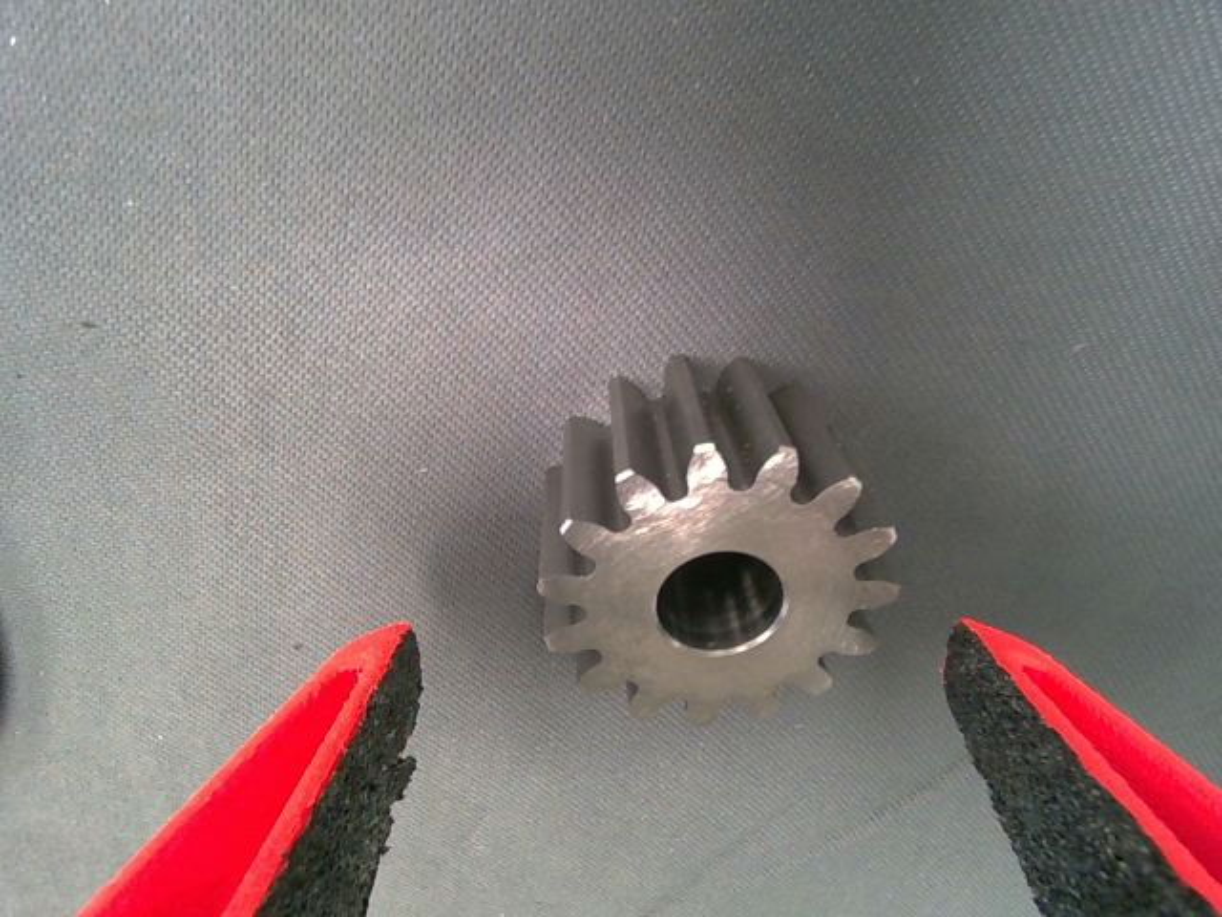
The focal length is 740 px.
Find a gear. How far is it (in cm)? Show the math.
Location: (749, 549)
Opposite edges: (542, 535), (890, 545)
Span in the image = √((890 - 542)² + (545 - 535)²) = 348 px
Actual span ≈ 4.0 cm
Depth = focal length × actual span / span in the image = 740 × 4.0 / 348 = 8.5 cm
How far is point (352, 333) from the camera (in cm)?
9.1
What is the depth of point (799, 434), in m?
0.087
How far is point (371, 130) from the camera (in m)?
0.080
